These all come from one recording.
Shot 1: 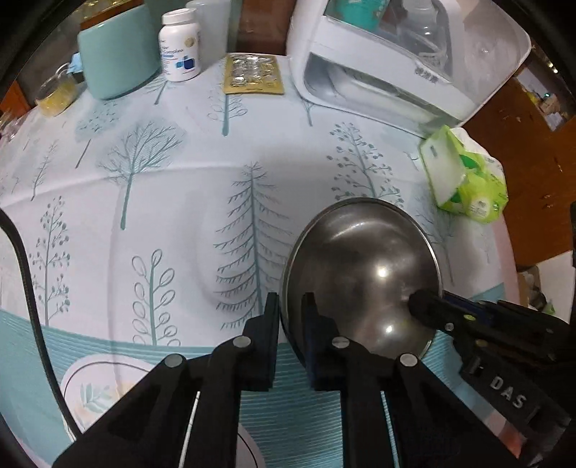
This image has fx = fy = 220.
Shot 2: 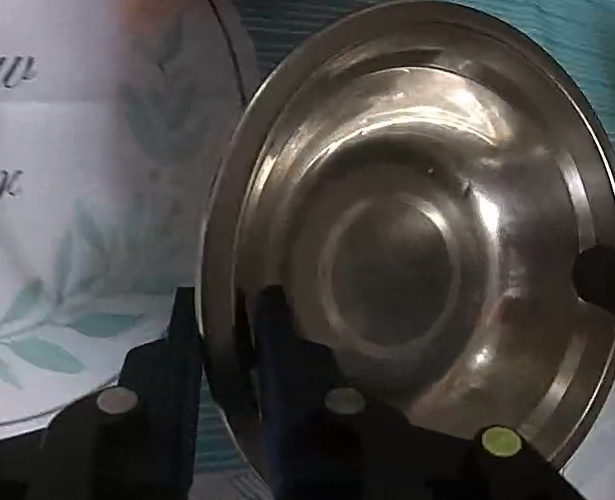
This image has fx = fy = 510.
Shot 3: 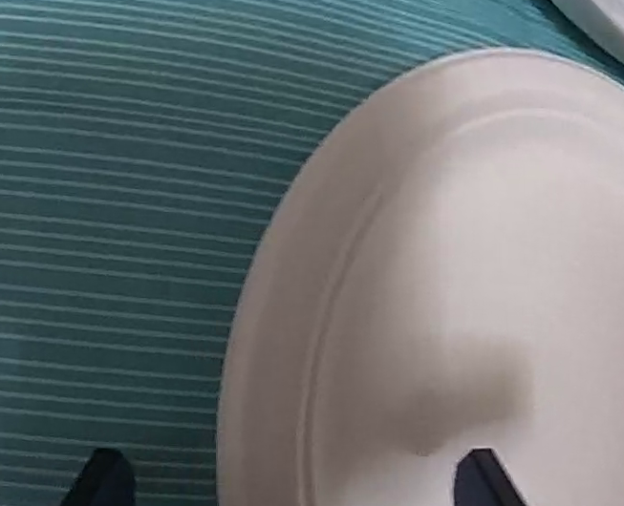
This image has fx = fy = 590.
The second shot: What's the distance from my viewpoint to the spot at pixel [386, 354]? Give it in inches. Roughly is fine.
7 inches
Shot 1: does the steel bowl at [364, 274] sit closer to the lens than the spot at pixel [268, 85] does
yes
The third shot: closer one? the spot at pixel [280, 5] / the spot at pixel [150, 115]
the spot at pixel [150, 115]
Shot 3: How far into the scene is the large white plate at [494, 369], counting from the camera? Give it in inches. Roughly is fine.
6 inches
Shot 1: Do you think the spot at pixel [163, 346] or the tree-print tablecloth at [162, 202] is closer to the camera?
the spot at pixel [163, 346]
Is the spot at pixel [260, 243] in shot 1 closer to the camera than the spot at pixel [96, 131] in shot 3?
no
